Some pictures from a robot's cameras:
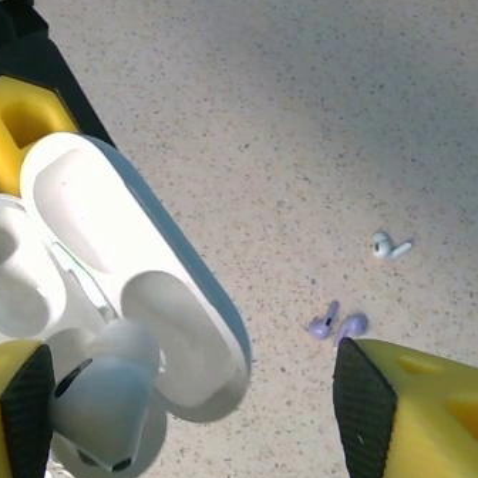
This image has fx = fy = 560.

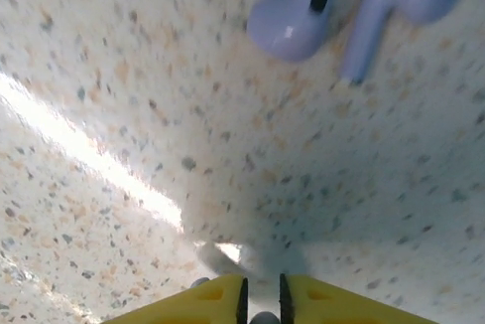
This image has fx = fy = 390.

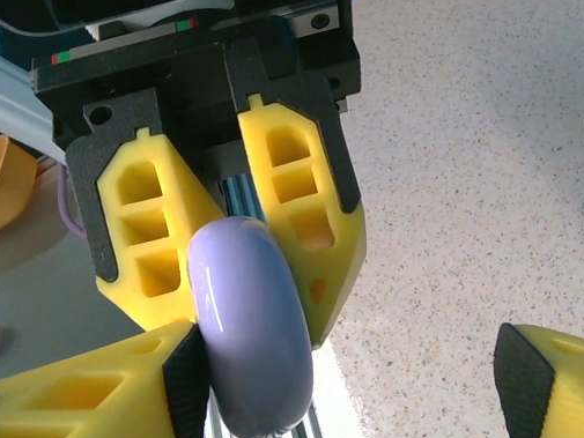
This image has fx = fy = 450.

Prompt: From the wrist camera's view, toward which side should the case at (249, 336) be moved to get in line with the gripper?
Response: Right

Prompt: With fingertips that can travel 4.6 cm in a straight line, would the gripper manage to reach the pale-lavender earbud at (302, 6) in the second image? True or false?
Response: False

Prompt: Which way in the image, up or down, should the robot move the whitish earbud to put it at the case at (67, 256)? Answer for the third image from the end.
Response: Up

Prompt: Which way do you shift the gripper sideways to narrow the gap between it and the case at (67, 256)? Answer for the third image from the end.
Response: Left

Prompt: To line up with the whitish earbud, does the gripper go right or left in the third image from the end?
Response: Left

